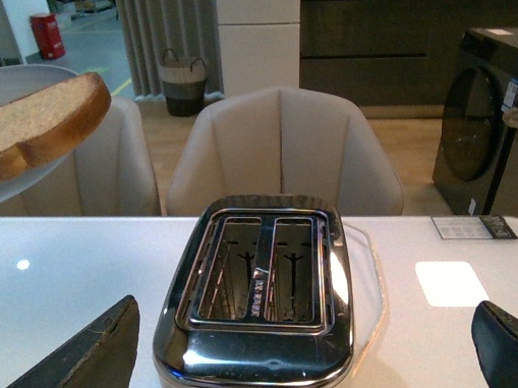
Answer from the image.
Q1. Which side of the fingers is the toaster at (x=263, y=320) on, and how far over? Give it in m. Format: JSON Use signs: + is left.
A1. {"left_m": 0.015}

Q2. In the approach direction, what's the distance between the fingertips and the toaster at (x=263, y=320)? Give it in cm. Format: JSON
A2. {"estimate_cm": 15.3}

